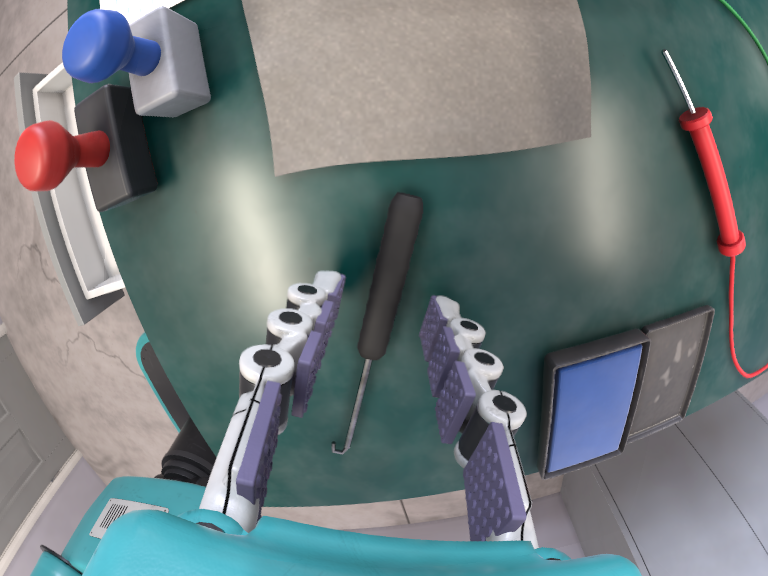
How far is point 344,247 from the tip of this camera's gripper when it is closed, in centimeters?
4.6

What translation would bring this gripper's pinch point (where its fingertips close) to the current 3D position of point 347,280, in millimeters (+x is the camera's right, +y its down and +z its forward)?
(-18, -20, 30)

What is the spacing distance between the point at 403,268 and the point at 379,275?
0.038 ft

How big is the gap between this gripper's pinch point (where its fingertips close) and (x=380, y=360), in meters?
0.054

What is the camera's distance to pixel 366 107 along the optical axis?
0.480ft

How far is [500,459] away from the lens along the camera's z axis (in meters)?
0.076

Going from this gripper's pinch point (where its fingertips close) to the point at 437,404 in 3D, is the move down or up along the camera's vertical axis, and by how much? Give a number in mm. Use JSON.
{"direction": "down", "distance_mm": 25}

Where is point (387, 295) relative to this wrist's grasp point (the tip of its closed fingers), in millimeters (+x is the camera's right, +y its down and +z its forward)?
(2, -12, 18)

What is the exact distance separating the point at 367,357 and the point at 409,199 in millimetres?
82

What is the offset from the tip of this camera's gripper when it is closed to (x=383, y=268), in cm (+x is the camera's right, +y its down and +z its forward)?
(0.0, -2.5, 1.3)

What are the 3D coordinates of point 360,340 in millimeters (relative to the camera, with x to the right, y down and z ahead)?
(-12, 27, 179)

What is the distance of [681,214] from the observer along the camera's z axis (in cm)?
16.1

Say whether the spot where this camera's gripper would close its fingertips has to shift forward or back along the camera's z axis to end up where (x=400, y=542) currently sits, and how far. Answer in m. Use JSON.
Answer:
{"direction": "back", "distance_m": 0.106}

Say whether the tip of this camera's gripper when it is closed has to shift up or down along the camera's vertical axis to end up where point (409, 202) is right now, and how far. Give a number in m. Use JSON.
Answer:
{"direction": "up", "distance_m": 0.053}

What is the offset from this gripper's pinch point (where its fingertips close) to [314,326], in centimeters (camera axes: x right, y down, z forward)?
(-2.4, -0.3, -2.8)

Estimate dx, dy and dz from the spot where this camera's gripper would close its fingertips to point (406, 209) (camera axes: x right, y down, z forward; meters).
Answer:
(0.010, -0.050, 0.003)

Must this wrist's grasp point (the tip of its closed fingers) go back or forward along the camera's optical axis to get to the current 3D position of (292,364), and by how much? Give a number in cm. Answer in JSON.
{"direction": "back", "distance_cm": 5.8}

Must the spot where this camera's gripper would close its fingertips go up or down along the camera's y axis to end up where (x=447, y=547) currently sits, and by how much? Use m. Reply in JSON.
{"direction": "down", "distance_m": 0.023}

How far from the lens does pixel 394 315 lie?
0.173 metres
